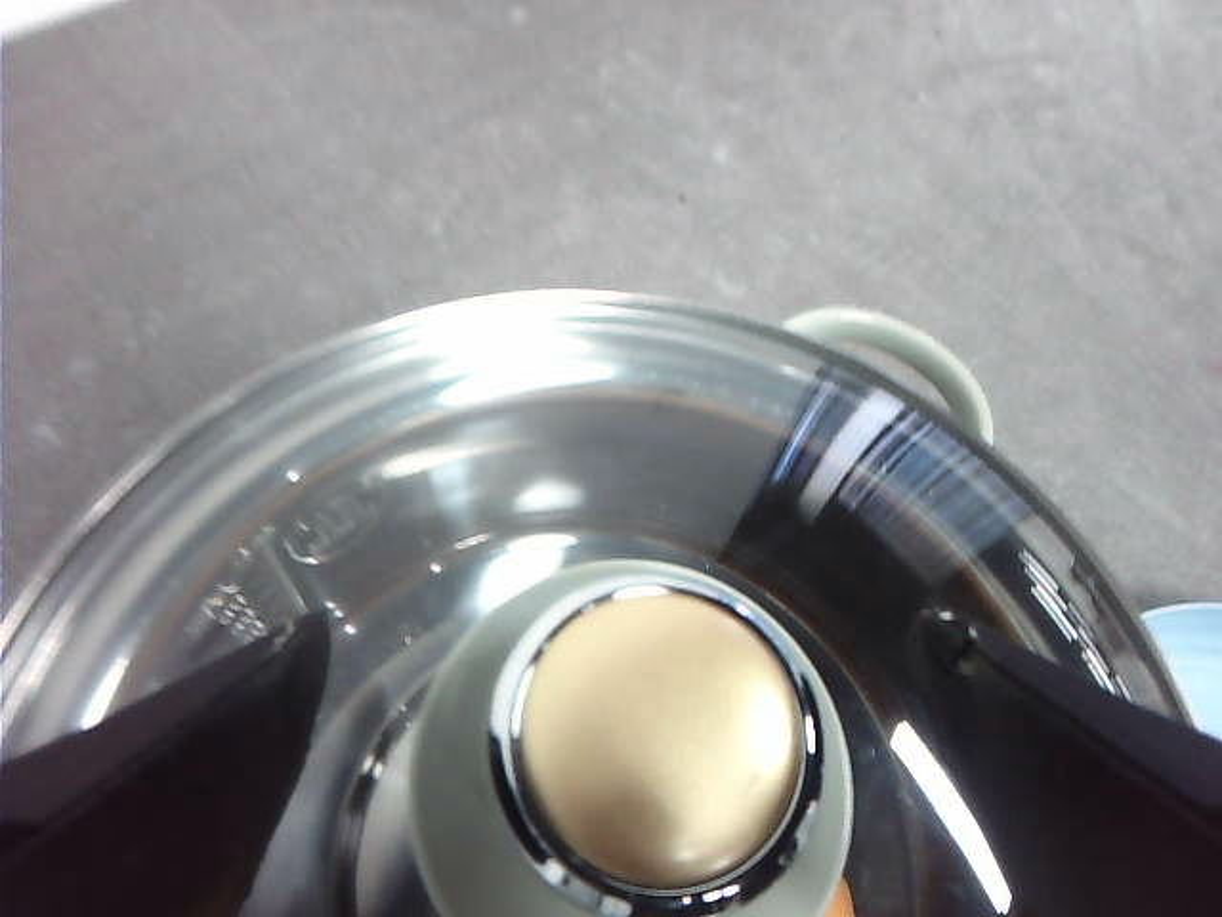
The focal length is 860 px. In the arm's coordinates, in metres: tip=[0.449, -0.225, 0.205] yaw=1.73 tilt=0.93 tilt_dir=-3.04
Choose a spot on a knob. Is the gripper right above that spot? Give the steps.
Knob: at (659, 736)
Spot straight below the gripper: (624, 634)
Offset right in the picture ≈ 0.004 m
Offset up in the picture ≈ -0.017 m
Picture right, in the arm's axes = (cos(yaw), sin(yaw)) = (cos(1.73), sin(1.73)) = (-0.159, 0.987)
Picture up, in the arm's axes = (-sin(yaw), cos(yaw)) = (-0.987, -0.159)
Move = offset right × picture right + offset up × picture up = 0.004 × (-0.159, 0.987) + (-0.017) × (-0.987, -0.159) = (0.016, 0.007) m
Goal = tip + move = (0.449, -0.225) + (0.016, 0.007) = (0.465, -0.218) m
Length of the move = √(0.016² + 0.007²) = 0.017 m
Lined up (within 0.02 m)? 0.017 < 0.02, so yes
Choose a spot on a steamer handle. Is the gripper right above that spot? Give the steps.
Steamer handle: at (898, 354)
Spot straight below the gripper: (624, 634)
Offset right in the picture ≈ 0.085 m
Offset up in the picture ≈ 0.113 m
Picture right, in the arm's axes = (cos(yaw), sin(yaw)) = (cos(1.73), sin(1.73)) = (-0.159, 0.987)
Picture up, in the arm's axes = (-sin(yaw), cos(yaw)) = (-0.987, -0.159)
Move = offset right × picture right + offset up × picture up = 0.085 × (-0.159, 0.987) + 0.113 × (-0.987, -0.159) = (-0.125, 0.066) m
Goal = tip + move = (0.449, -0.225) + (-0.125, 0.066) = (0.324, -0.159) m
Length of the move = √((-0.125)² + 0.066²) = 0.141 m
Lined up (within 0.02 m)? 0.141 ≥ 0.02, so no
